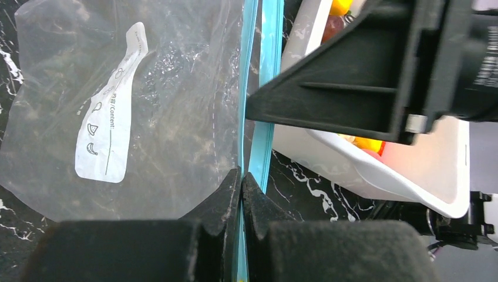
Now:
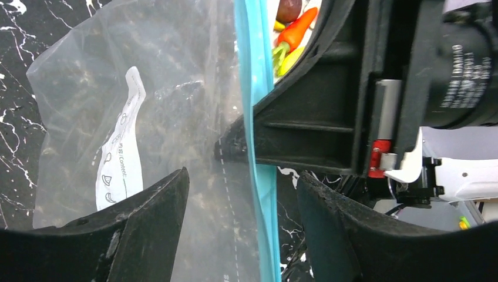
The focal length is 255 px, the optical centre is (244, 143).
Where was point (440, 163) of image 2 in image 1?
[490, 199]
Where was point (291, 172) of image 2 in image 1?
[322, 194]
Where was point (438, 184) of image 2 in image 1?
[487, 221]
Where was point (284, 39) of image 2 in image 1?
hidden
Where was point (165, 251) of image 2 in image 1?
on the gripper
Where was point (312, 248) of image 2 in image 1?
on the gripper
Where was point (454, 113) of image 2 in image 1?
moved
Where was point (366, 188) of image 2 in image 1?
[400, 220]
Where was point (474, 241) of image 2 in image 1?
on the gripper
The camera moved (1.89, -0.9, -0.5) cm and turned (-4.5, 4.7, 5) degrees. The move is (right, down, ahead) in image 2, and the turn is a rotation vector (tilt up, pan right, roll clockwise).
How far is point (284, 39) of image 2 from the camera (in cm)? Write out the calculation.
Match in image 1: hidden, so can't triangulate
Depth ≈ 45.9 cm
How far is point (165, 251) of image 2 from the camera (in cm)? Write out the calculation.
Match in image 1: it moves with the camera, so can't triangulate
Depth ≈ 11.1 cm
